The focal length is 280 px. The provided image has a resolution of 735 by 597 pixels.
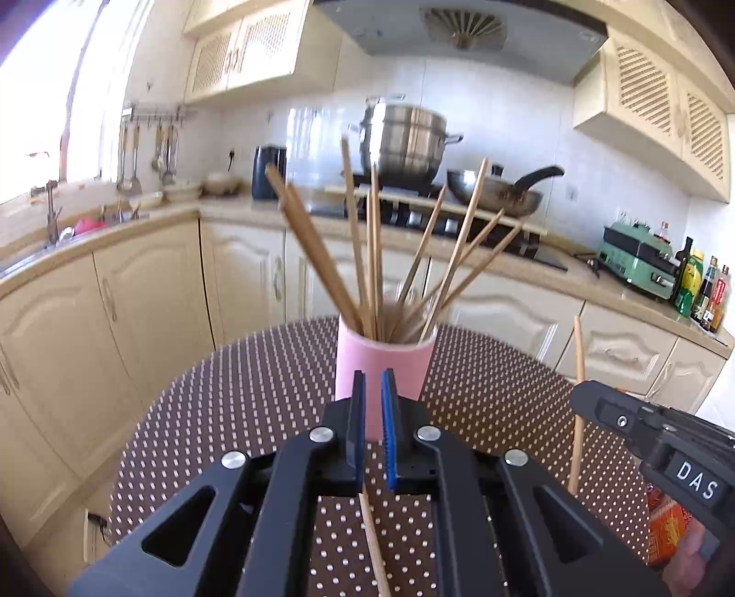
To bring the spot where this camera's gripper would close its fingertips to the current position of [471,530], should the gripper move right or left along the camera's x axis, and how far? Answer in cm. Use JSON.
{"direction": "right", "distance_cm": 2.2}

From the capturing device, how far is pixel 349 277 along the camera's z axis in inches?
29.19

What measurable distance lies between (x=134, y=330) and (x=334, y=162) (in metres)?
1.098

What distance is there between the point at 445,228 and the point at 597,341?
0.518m

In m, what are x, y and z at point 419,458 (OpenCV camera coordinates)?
(0.014, 0.043, 0.071)

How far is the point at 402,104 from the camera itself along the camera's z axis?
2.267 ft

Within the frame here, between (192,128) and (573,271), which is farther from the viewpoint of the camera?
(192,128)

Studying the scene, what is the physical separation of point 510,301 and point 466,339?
0.266m

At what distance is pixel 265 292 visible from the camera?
0.870 meters

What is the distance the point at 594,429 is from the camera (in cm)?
25.4

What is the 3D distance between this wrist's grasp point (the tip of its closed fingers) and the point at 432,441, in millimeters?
59

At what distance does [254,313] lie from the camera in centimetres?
93.2

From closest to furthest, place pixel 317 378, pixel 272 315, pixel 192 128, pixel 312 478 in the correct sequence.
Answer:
pixel 312 478, pixel 317 378, pixel 272 315, pixel 192 128

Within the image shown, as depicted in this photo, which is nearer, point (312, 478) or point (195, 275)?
point (312, 478)

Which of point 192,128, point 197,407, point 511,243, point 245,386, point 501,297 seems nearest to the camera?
point 197,407

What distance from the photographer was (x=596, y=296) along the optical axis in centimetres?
52.0

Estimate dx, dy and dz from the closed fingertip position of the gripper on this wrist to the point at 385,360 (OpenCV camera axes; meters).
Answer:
(0.011, 0.004, 0.071)

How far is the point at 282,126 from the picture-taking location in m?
1.200

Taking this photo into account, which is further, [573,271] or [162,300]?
[162,300]

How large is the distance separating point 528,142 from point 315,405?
3.909 feet

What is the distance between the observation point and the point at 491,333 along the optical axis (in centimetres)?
66.2

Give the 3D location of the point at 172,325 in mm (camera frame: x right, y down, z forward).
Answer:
(-717, 69, 843)

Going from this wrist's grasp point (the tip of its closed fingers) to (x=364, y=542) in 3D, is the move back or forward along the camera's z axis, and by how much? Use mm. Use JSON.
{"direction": "forward", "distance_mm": 23}

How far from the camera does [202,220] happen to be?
0.844m

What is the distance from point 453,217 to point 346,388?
25.41 inches

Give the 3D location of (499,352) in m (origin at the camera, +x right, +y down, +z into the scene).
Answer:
(0.201, 0.072, 0.403)

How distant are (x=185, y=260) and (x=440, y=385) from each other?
94.1 centimetres
